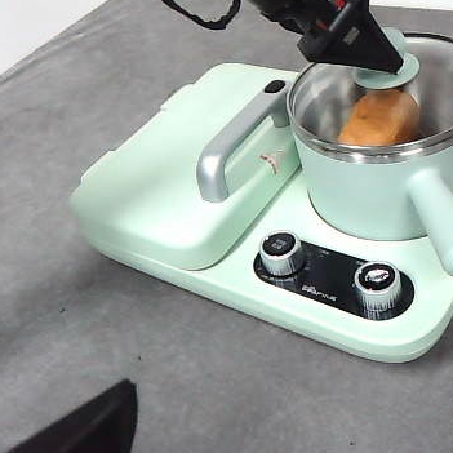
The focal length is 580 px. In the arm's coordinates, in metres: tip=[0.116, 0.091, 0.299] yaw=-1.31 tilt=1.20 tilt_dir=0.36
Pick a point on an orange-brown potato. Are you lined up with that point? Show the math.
Orange-brown potato: at (382, 118)
Spot straight below the gripper: below the image
Gap right in the image ≈ 0.035 m
Gap up in the image ≈ 0.322 m
Image right, in the arm's axes = (cos(yaw), sin(yaw)) = (cos(-1.31), sin(-1.31)) = (0.258, -0.966)
Image up, in the arm's axes = (-sin(yaw), cos(yaw)) = (0.966, 0.258)
Move = gap right * image right + gap up * image up = 0.035 * (0.258, -0.966) + 0.322 * (0.966, 0.258) = (0.320, 0.049) m
New position = tip + move = (0.116, 0.091) + (0.320, 0.049) = (0.436, 0.140) m
Distance to move = sqrt(0.320^2 + 0.049^2) = 0.324 m
Lined up (within 0.02 m)? 0.324 >= 0.02, so no
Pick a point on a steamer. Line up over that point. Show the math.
Steamer: at (390, 195)
Spot straight below the gripper: below the image
Gap right in the image ≈ 0.031 m
Gap up in the image ≈ 0.273 m
Image right, in the arm's axes = (cos(yaw), sin(yaw)) = (cos(-1.31), sin(-1.31)) = (0.258, -0.966)
Image up, in the arm's axes = (-sin(yaw), cos(yaw)) = (0.966, 0.258)
Move = gap right * image right + gap up * image up = 0.031 * (0.258, -0.966) + 0.273 * (0.966, 0.258) = (0.272, 0.040) m
New position = tip + move = (0.116, 0.091) + (0.272, 0.040) = (0.388, 0.131) m
Distance to move = sqrt(0.272^2 + 0.040^2) = 0.275 m
Lined up before moving (within 0.02 m)? 0.275 >= 0.02, so no
